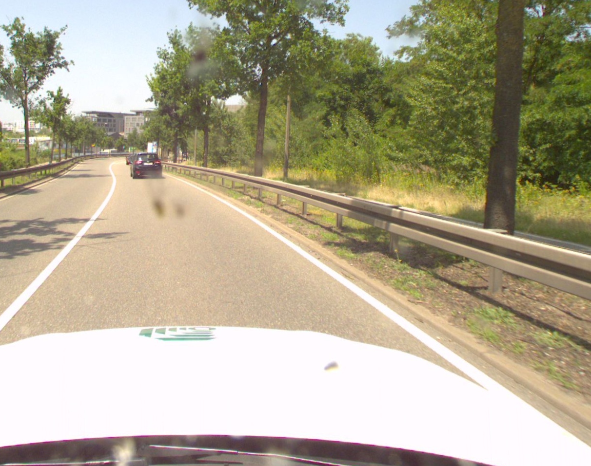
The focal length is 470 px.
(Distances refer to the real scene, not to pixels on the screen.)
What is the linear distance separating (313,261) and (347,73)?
1483 inches

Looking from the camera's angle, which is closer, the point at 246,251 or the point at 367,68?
the point at 246,251

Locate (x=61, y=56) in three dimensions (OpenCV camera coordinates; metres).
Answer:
(-14.45, -10.68, 26.01)

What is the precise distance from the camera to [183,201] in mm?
14122

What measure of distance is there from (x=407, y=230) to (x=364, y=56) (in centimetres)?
3906

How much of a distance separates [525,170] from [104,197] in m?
17.6

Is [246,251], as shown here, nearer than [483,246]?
No

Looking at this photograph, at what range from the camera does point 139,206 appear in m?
12.8

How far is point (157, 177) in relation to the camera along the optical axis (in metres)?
28.4

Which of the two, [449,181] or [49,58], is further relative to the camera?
[49,58]

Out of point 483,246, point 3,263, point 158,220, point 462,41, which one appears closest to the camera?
point 483,246

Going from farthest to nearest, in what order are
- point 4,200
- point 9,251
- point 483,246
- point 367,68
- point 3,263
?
point 367,68 → point 4,200 → point 9,251 → point 3,263 → point 483,246

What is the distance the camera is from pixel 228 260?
6787 mm

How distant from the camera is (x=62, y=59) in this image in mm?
26109

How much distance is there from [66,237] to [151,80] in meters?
34.5

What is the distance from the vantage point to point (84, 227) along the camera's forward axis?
907cm

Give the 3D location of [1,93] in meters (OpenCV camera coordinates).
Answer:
(-16.62, -7.58, 23.15)

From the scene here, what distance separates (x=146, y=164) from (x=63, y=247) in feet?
64.3

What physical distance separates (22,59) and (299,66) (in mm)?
17797

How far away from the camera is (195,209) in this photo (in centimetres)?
1234

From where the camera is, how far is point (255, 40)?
1475 cm

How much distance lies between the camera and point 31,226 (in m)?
9.00

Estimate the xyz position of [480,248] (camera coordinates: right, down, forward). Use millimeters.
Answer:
(1591, 90, 4997)
